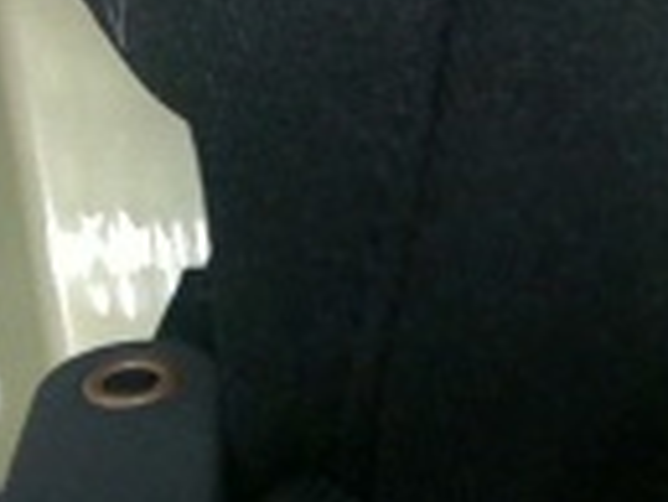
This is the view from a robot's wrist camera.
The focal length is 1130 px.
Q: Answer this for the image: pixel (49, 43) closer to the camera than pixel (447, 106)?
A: nope
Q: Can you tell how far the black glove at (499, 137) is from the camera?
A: roughly 0.066 metres
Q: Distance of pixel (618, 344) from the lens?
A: roughly 0.068 metres
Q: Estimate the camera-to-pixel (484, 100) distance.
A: roughly 0.066 metres
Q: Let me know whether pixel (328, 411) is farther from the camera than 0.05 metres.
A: yep
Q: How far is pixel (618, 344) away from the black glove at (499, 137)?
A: roughly 0.015 metres
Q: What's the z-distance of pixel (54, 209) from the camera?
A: roughly 0.157 metres
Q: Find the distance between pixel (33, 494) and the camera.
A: roughly 0.071 metres
